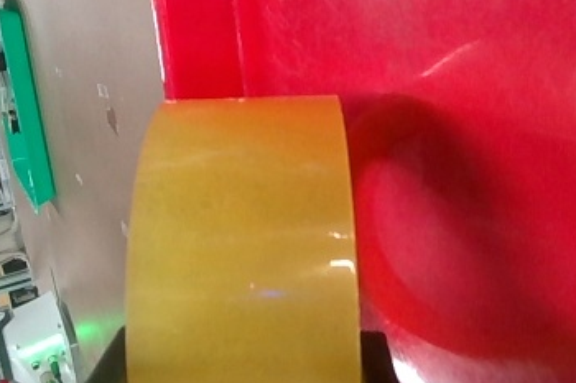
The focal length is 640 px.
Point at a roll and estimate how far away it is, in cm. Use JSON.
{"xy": [241, 260], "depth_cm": 12.8}
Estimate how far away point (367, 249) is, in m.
0.225
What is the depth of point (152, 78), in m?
0.412
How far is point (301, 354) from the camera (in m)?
0.124
